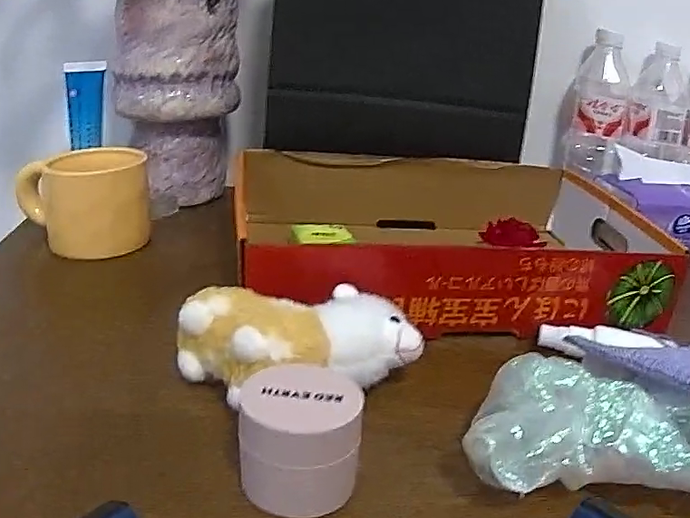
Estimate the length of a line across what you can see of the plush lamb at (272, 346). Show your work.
True size ≈ 14.0 cm
Edges: (177, 348), (423, 343)
Apparent size = √((423 - 177)² + (348 - 343)²) = 246 px
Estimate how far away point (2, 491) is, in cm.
29.2
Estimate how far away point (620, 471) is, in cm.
30.2
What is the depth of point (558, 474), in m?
0.300
